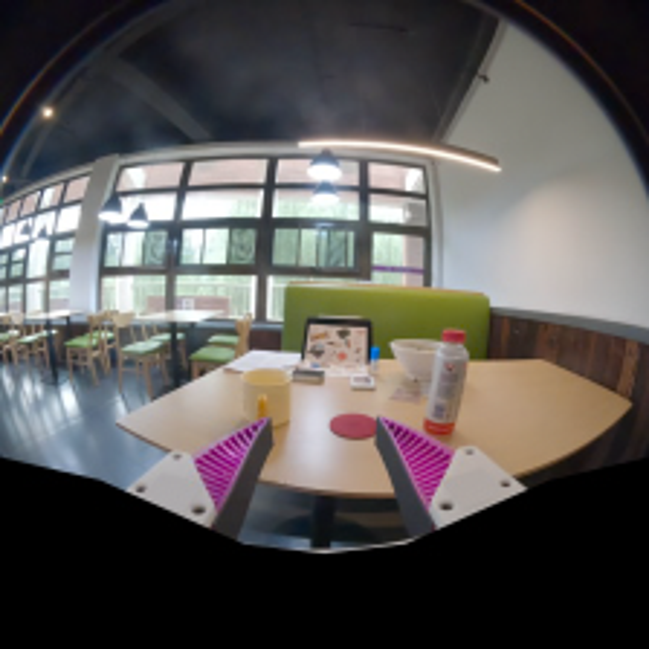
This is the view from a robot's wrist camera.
From where the camera sits, does the card at column 337, row 346 lie nearer than the pale cup at column 268, row 386? Answer: No.
From where the camera sits, does the point at column 343, row 189 lie nearer than the point at column 499, row 320? Answer: No.
From where the camera sits, does the point at column 392, row 210 lie nearer than the point at column 282, row 441? Answer: No.
The point at column 340, row 256 and the pale cup at column 268, row 386: distance? I need it in m. Leave out the unit. Answer: 3.00
How far does the camera sit from the point at column 340, row 256? I need it in m. Leave out the unit. Answer: 3.21
Report the depth value at the point at column 340, row 233. I need it in m. Leave out the unit. Answer: 3.16
